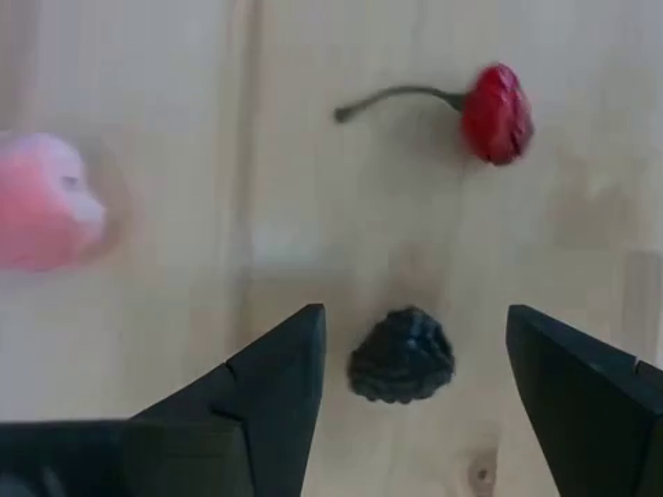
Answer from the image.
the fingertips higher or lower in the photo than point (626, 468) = higher
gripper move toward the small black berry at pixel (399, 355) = 0.7 centimetres left, then 0.6 centimetres down, then 0.4 centimetres back
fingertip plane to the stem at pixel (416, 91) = 3.4 centimetres
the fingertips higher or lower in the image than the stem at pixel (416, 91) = lower
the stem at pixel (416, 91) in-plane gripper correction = 0.2 centimetres left, then 5.3 centimetres up
